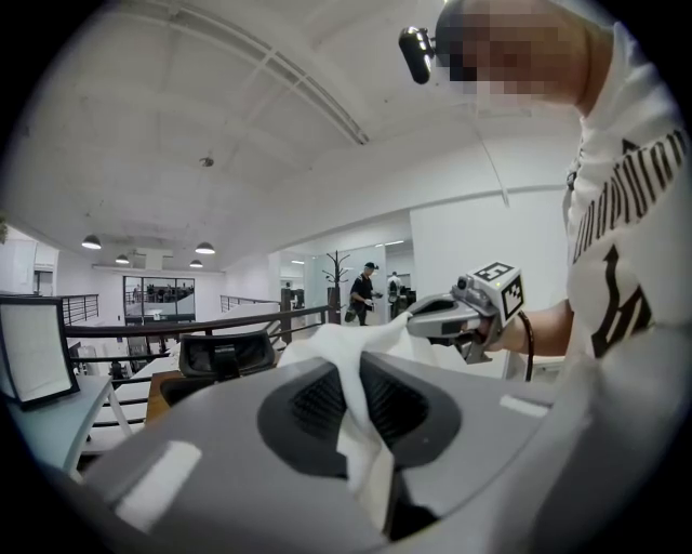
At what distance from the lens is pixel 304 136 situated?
2.088 meters

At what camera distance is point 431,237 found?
1627 mm

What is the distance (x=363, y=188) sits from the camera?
208.0 centimetres

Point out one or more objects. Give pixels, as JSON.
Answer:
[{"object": "cloth", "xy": [361, 454]}]

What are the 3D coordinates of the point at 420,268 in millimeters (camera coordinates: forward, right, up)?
(1699, 787, 62)

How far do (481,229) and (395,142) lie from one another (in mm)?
1600

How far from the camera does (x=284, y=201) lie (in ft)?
10.293

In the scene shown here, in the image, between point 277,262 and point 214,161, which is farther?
point 277,262

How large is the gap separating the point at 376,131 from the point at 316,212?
5.063 feet

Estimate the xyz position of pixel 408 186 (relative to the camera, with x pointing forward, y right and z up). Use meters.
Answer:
(1.724, 0.706, 1.041)

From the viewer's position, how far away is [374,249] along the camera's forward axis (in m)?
4.075

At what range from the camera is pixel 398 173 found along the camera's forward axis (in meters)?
1.797

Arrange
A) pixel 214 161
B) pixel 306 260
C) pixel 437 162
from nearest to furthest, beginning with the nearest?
1. pixel 437 162
2. pixel 214 161
3. pixel 306 260

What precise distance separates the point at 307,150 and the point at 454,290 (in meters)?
3.206

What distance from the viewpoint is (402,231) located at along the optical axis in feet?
12.004

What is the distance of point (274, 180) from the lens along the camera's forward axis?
3095mm

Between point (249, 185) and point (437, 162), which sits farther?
point (249, 185)

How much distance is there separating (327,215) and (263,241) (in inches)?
81.44
